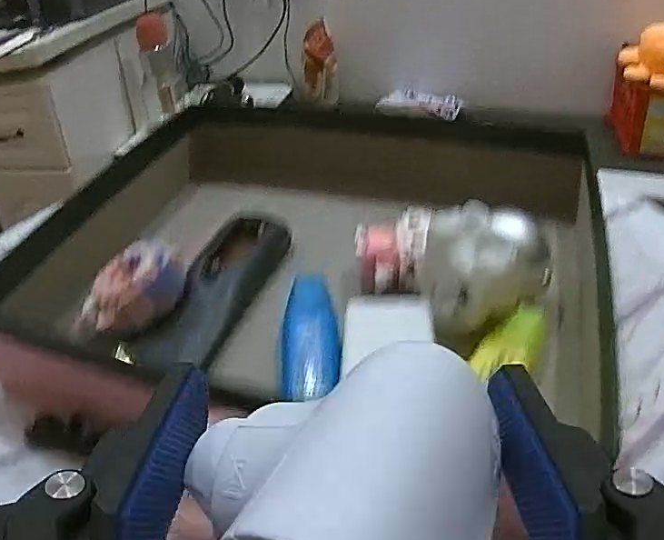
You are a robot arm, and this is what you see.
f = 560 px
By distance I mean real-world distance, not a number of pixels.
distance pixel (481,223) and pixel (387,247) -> Approximately 5.8 centimeters.
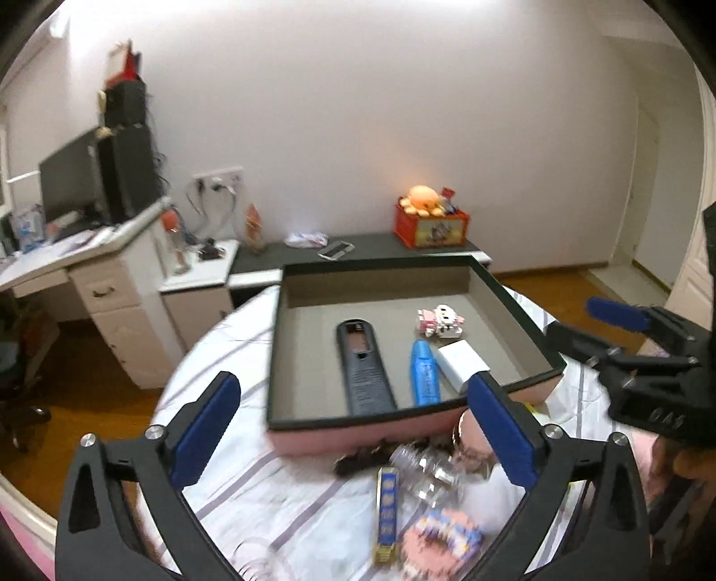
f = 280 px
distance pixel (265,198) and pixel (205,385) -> Approximately 110.3 centimeters.
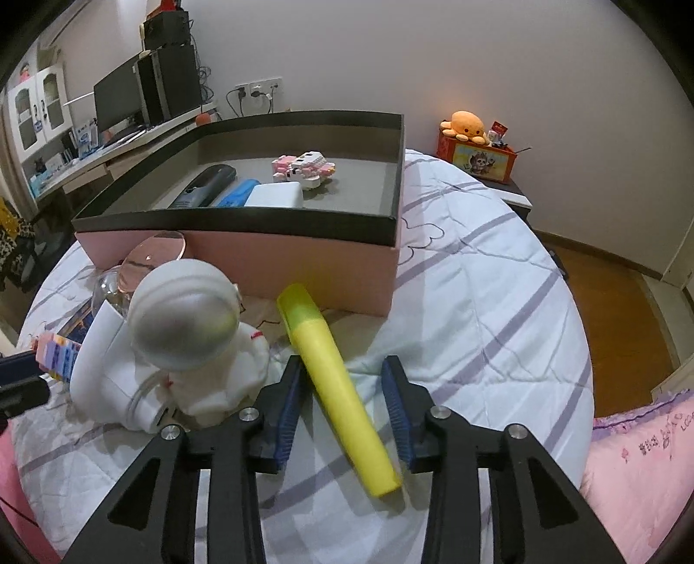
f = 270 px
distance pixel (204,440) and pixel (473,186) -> Approximately 29.6 centimeters.
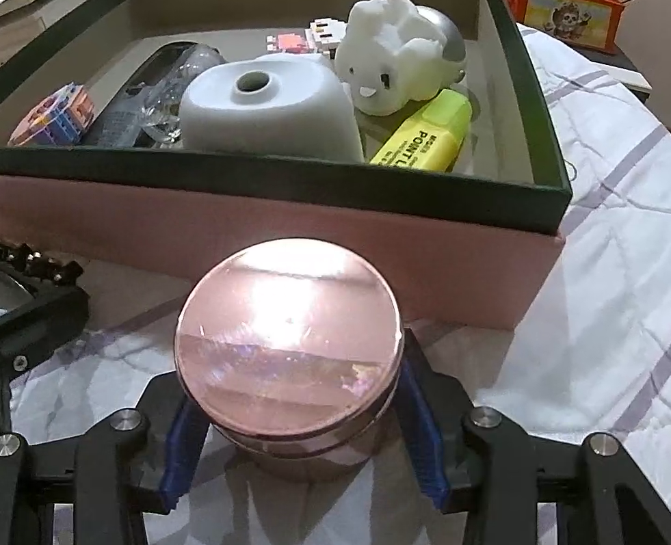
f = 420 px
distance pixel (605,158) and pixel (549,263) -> Approximately 11.5 centimeters.
